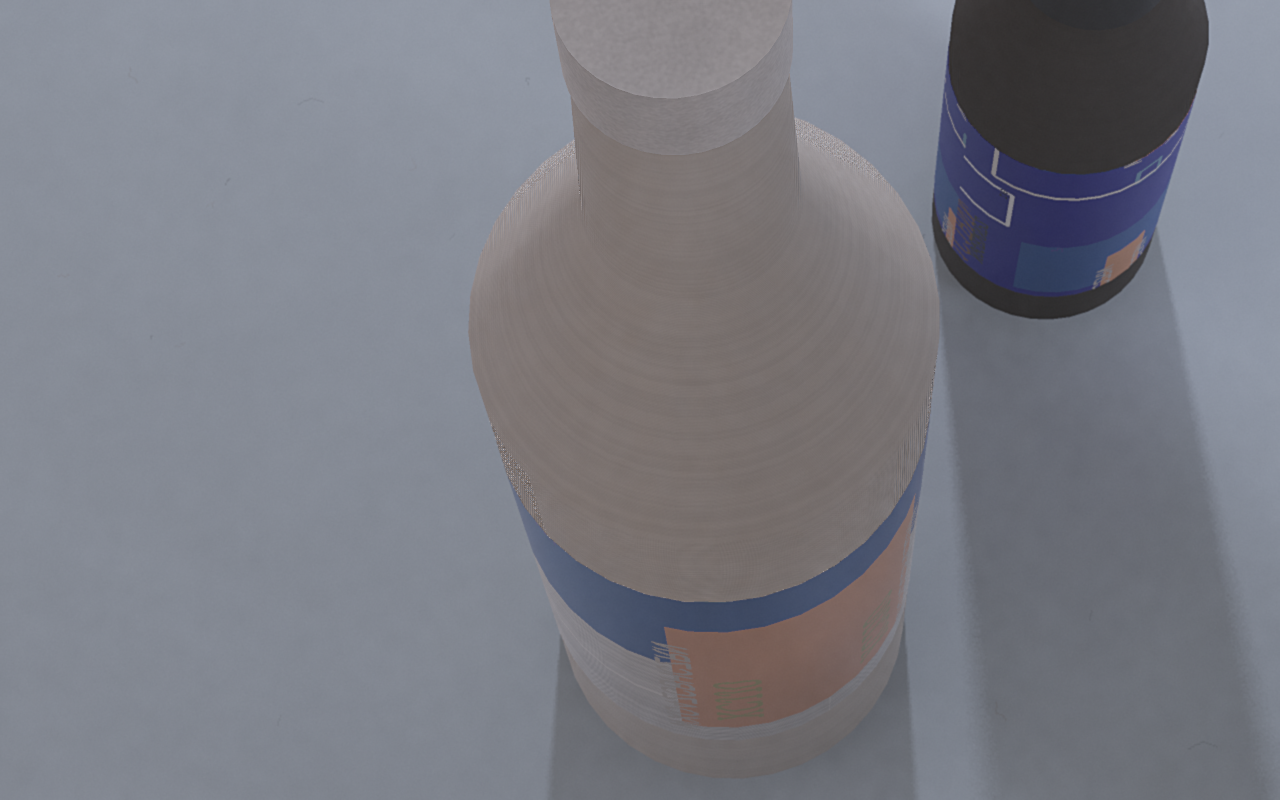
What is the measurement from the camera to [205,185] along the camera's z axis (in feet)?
2.215

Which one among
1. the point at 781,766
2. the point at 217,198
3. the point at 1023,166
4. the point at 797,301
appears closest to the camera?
the point at 797,301

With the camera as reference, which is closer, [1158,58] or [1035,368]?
[1158,58]

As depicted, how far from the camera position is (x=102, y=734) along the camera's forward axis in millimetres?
633

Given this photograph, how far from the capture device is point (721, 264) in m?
0.397

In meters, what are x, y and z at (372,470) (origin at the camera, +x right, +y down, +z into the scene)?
(-0.061, 0.016, 0.650)

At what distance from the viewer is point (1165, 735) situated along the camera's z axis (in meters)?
0.620

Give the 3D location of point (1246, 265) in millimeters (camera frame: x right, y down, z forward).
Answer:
(139, -31, 654)

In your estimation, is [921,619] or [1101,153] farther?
[921,619]

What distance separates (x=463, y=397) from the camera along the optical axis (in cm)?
65.4

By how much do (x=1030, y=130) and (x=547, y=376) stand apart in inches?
6.43

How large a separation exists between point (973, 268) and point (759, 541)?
0.678ft

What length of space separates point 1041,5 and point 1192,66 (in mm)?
42

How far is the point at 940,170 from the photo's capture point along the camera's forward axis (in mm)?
625

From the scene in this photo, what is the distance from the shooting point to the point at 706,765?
0.611 m

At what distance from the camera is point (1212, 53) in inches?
26.45

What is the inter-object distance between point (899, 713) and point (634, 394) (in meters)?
0.220
